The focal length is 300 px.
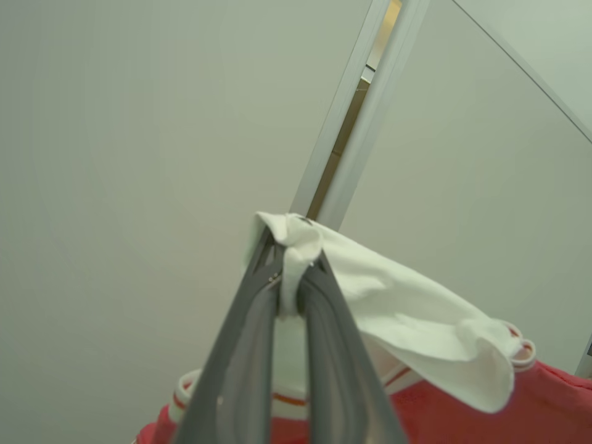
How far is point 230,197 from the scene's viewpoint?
1.333 feet

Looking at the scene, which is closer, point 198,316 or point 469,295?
point 198,316

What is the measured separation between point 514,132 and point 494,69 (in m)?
0.13

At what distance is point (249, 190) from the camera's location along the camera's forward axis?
0.41m

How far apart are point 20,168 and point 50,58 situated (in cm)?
13.0

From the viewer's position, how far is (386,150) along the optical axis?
49.8 centimetres

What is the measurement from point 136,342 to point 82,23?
399mm

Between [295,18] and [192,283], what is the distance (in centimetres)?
39.5

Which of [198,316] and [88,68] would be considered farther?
[198,316]

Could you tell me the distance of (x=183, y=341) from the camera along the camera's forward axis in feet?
1.35

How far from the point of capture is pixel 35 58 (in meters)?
0.30

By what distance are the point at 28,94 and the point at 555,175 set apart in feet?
3.11

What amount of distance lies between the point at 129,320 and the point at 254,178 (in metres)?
0.25

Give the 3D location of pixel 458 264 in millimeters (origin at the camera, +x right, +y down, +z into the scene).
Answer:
(316, 83, 601)

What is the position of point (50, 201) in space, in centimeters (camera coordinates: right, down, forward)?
(-28.9, -2.3, 33.0)

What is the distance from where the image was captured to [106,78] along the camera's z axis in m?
0.33

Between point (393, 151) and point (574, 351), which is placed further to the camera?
point (574, 351)

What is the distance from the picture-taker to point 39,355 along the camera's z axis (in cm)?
34.7

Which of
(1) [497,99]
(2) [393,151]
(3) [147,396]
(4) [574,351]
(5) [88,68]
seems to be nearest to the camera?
(5) [88,68]

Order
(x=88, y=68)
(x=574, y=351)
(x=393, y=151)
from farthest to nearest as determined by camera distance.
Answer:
(x=574, y=351) > (x=393, y=151) > (x=88, y=68)

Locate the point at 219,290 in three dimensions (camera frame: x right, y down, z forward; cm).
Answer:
(-10.8, 9.7, 42.1)

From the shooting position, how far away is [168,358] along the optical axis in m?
0.41

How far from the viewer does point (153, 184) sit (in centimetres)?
36.8
